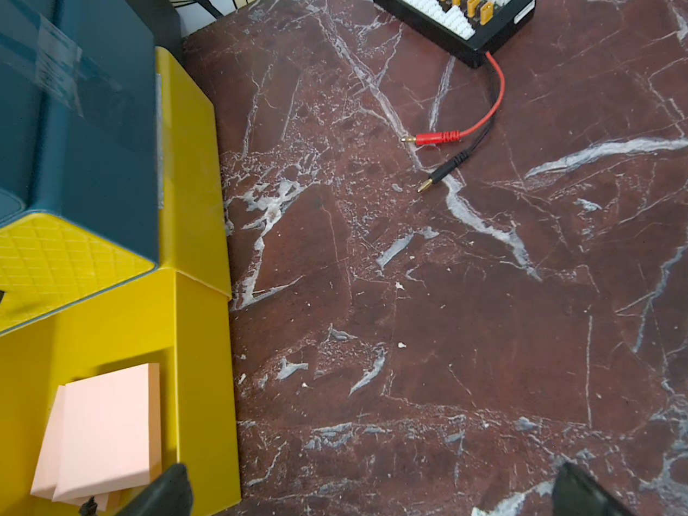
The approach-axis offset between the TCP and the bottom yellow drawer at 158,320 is 19.7 cm.
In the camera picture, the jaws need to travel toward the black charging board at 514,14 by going up.
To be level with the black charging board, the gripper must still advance 28.6 cm.
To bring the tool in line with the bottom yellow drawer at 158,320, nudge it left.
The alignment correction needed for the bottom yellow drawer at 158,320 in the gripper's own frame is 18.0 cm left and 8.4 cm down.
